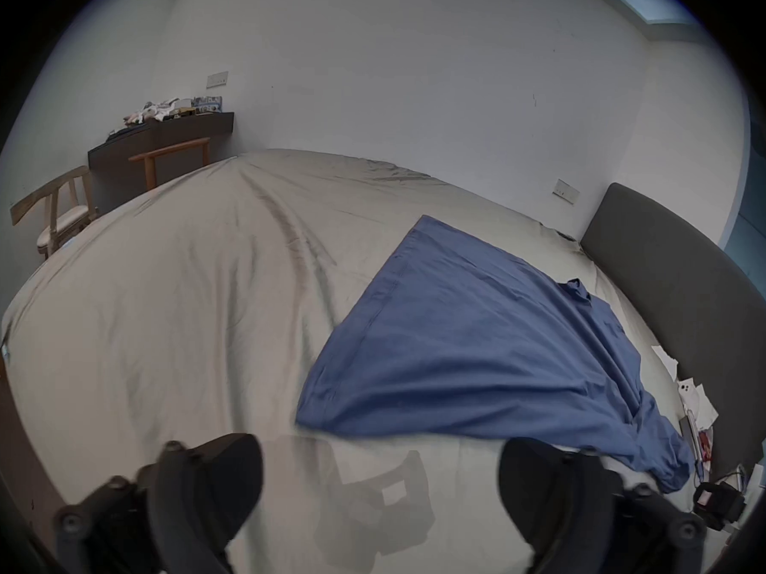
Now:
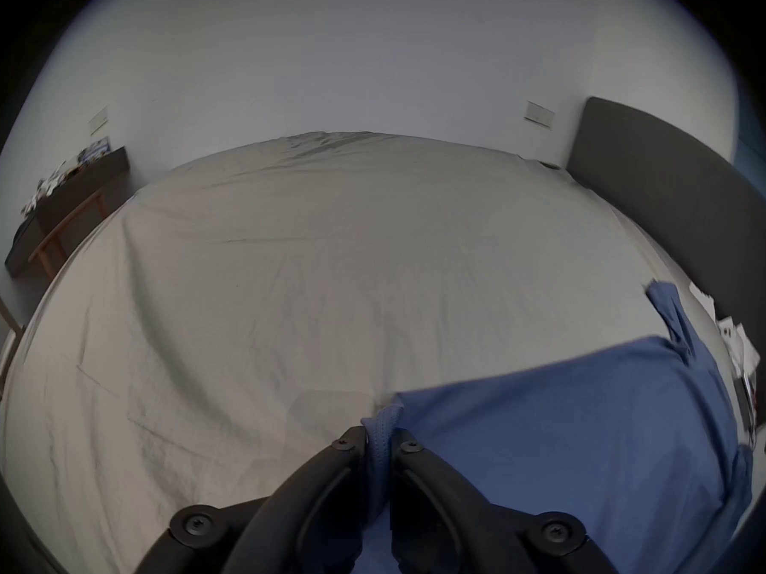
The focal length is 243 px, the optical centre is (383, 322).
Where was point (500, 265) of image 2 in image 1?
[472, 260]
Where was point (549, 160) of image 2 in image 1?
[567, 232]
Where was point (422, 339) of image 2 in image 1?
[424, 265]
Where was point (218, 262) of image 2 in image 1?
[337, 217]
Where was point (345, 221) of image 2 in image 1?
[402, 222]
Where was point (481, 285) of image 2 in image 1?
[457, 262]
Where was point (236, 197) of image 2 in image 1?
[339, 191]
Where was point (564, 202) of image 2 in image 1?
[549, 256]
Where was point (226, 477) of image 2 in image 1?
[340, 272]
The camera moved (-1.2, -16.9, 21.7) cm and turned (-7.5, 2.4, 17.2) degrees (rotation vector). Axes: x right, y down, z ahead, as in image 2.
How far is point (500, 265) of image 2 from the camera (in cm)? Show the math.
Match in image 1: (472, 260)
Lens distortion: too large to triangulate
Depth ≈ 22.3 cm
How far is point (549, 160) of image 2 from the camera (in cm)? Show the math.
Match in image 1: (567, 232)
Lens distortion: too large to triangulate
Depth ≈ 87.8 cm
